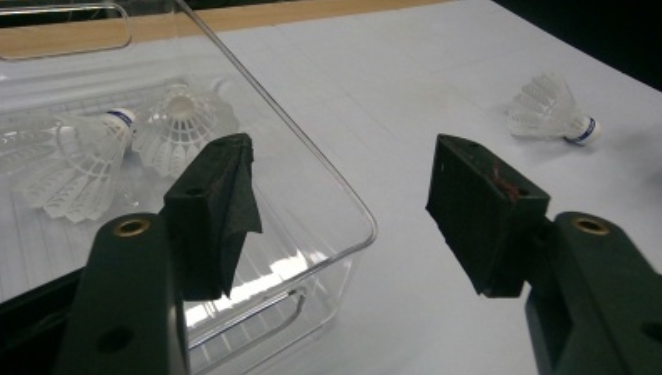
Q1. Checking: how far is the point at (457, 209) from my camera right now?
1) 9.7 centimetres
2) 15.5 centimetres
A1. 1)

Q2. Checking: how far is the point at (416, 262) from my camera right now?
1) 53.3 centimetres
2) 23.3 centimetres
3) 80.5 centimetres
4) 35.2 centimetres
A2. 2)

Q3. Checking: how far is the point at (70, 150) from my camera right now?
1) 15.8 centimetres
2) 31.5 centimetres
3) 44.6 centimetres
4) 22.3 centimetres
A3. 4)

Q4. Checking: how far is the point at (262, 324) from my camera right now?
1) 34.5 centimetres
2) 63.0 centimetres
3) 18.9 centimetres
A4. 3)

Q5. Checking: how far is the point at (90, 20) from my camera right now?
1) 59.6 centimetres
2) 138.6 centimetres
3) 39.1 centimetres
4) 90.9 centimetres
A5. 3)

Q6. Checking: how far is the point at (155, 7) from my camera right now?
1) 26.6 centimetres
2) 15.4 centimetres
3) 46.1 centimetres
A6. 1)

